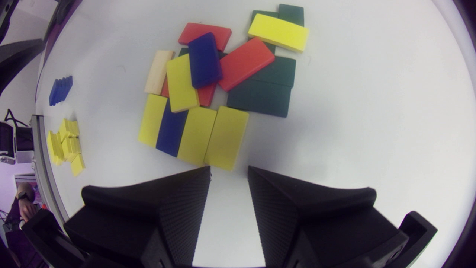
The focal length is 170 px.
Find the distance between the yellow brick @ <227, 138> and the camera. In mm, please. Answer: About 115 mm
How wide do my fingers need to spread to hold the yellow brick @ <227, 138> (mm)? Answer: About 22 mm
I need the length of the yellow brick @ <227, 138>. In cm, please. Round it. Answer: About 4 cm
